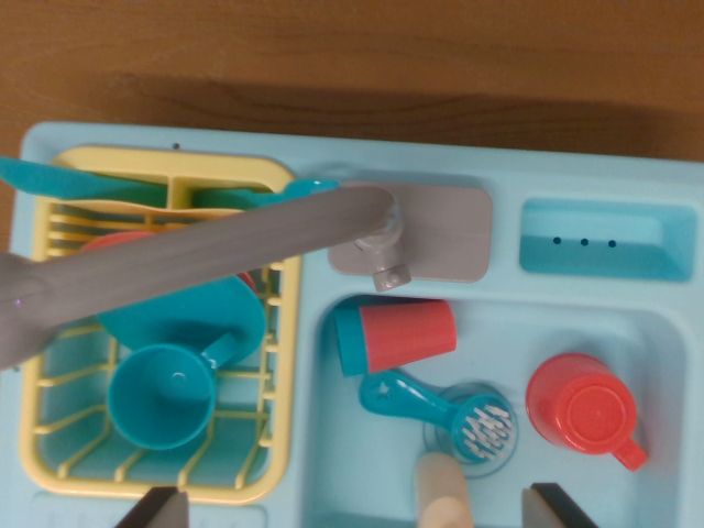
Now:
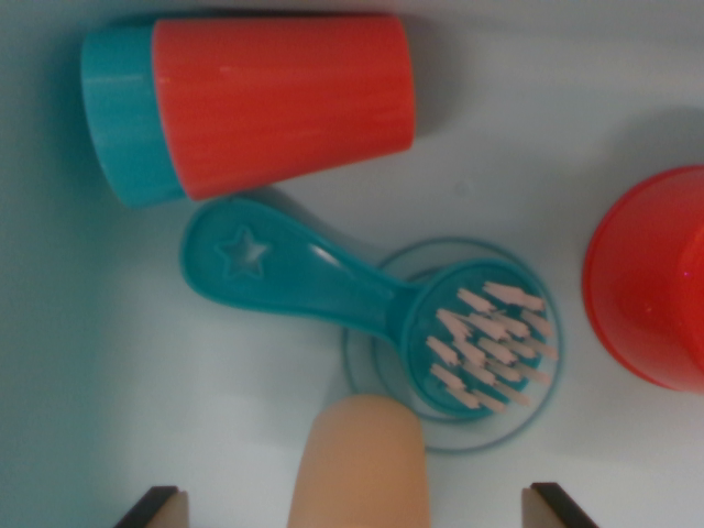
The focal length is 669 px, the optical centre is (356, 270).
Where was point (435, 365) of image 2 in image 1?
[465, 440]
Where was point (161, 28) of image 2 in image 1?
[362, 309]
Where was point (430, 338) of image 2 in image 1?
[463, 428]
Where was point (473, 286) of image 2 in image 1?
[480, 407]
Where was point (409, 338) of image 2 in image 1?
[455, 428]
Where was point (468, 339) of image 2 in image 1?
[479, 429]
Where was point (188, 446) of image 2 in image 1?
[355, 476]
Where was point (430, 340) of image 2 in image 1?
[463, 429]
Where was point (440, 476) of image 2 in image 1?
[467, 489]
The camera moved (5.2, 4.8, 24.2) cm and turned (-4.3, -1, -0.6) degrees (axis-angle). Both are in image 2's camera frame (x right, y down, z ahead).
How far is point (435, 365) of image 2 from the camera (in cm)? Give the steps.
Same point in image 1: (465, 440)
Lens distortion: small
With the camera's turn undone = (465, 440) rotated by (4.3, 1, 0.6) degrees = (474, 389)
Parallax in x = 474 - 435 = 39 px
Pixels from centre = 474 - 356 = 118 px
Depth = (focal length × move right - pixels from centre × move ahead) / parallax = (669 × 5.2 - 118 × 24.2) / 39 = (3478.8 - 2855.6) / 39 = 623.2 / 39 = 16.0 cm
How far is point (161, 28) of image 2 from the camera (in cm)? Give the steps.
Same point in image 1: (362, 309)
Lens distortion: small
With the camera's turn undone = (362, 309) rotated by (4.3, 1, 0.6) degrees = (374, 259)
Parallax in y = 259 - 28 = 231 px
Pixels from centre = 259 - 270 = -11 px
Depth = (focal length × move down - pixels from centre × move ahead) / parallax = (669 × 4.8 - (-11) × 24.2) / 231 = (3211.2 - (-266.2)) / 231 = 3477.4 / 231 = 15.1 cm
